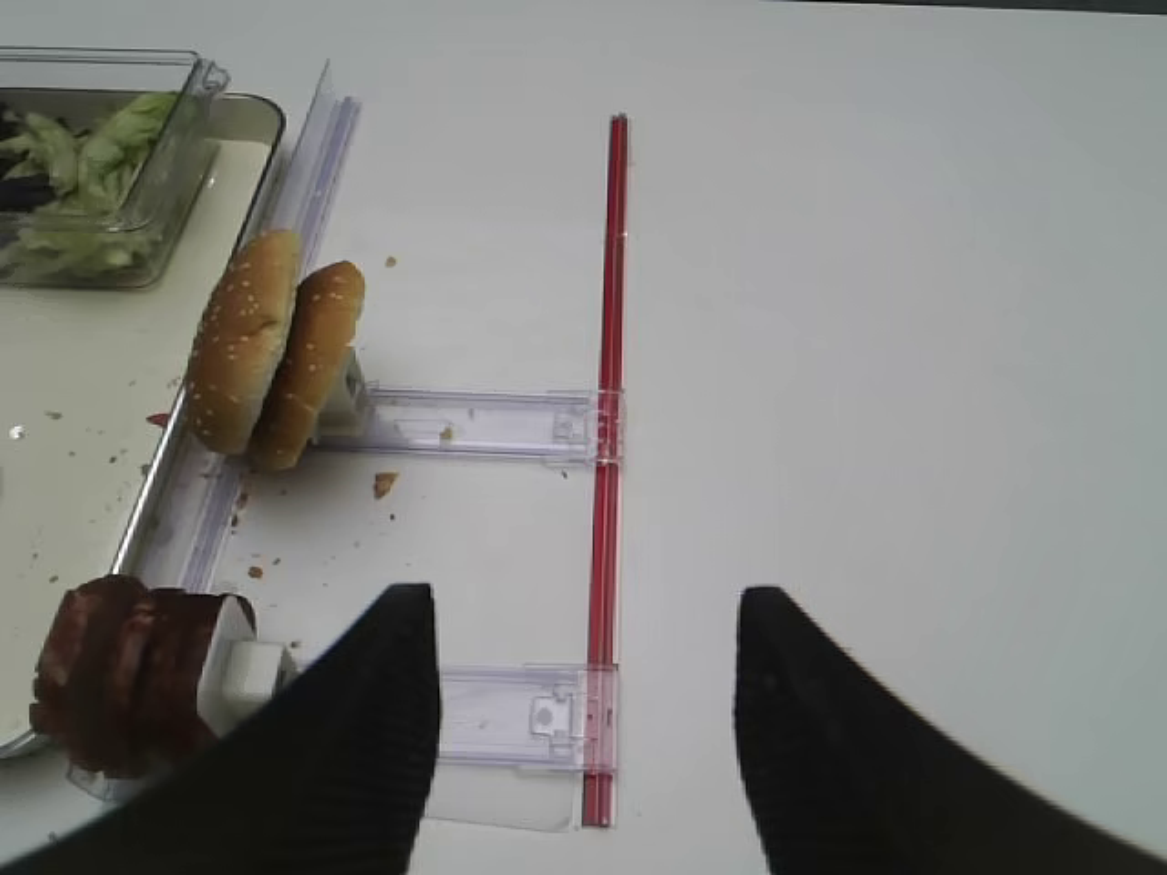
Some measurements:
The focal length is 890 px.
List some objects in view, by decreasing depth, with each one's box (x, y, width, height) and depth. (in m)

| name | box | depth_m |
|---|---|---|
| clear plastic container | [0, 47, 228, 241] | 0.467 |
| green lettuce | [0, 93, 177, 186] | 0.460 |
| metal tray | [0, 95, 284, 663] | 0.419 |
| clear plastic rail | [315, 386, 307, 81] | 0.410 |
| bread bun | [248, 261, 117, 209] | 0.342 |
| bread bun | [186, 230, 115, 224] | 0.320 |
| red rod | [584, 115, 45, 713] | 0.319 |

